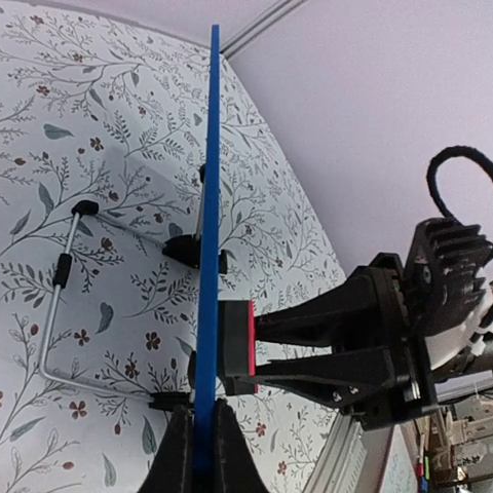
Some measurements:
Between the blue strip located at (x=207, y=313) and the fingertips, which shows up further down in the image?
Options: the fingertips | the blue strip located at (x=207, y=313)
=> the fingertips
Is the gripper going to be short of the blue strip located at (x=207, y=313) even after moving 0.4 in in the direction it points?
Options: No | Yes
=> Yes
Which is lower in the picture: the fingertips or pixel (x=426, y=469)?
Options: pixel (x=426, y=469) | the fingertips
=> pixel (x=426, y=469)
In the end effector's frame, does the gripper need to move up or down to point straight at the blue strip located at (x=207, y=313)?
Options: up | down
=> up
